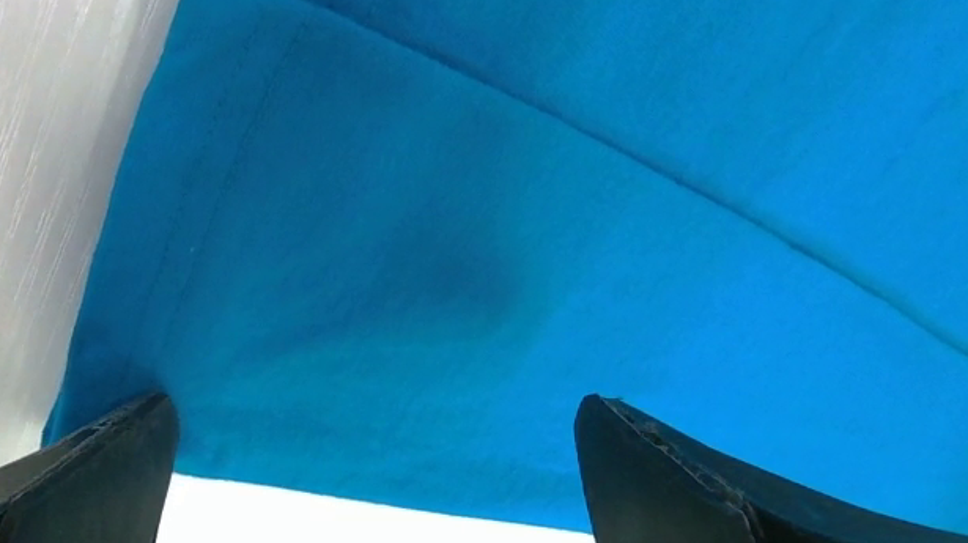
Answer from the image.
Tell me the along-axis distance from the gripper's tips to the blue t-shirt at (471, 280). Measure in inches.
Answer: 1.2
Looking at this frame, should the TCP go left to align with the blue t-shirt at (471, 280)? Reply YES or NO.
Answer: NO
